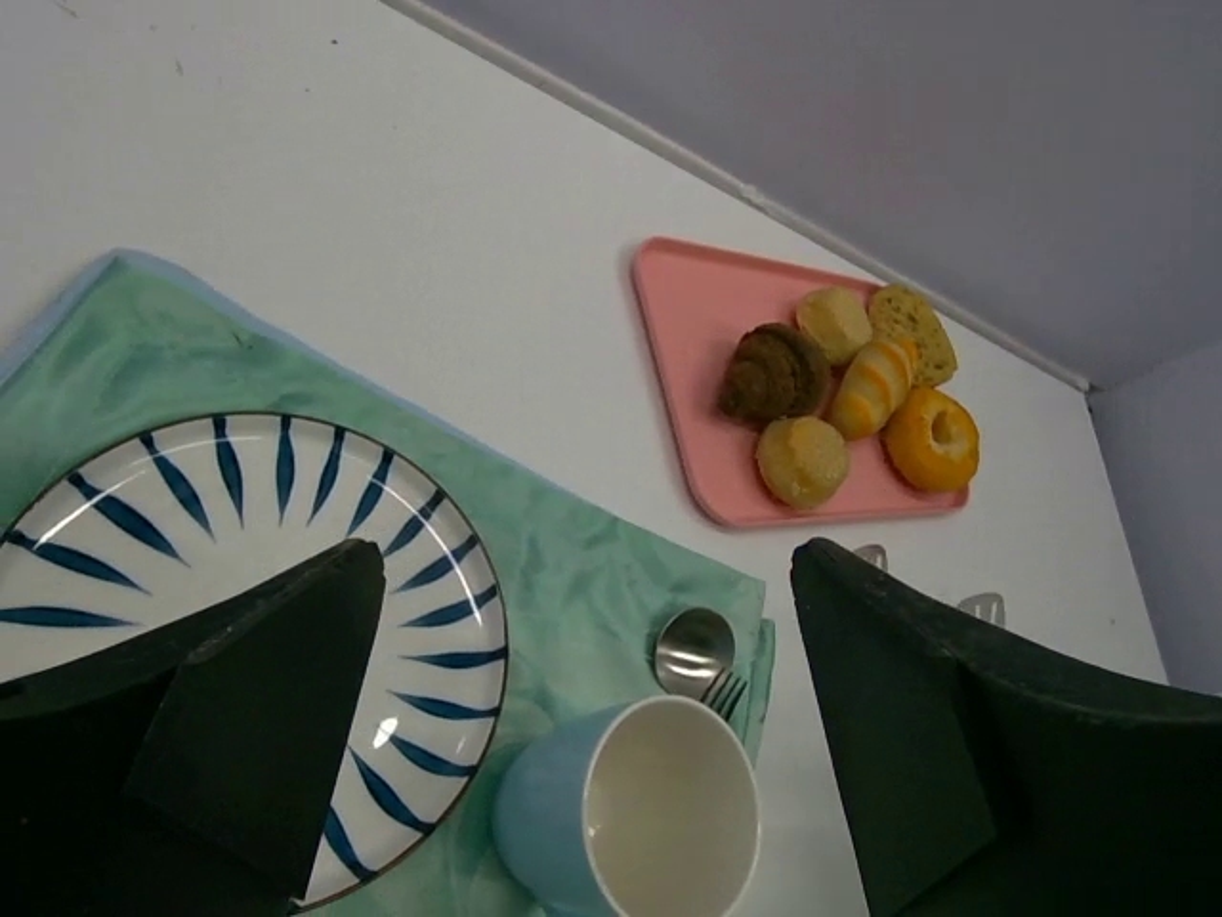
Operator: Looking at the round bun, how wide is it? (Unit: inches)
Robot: 2.4
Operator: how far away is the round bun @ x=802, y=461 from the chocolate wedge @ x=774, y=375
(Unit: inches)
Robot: 2.4
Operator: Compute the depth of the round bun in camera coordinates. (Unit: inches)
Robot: 19.1
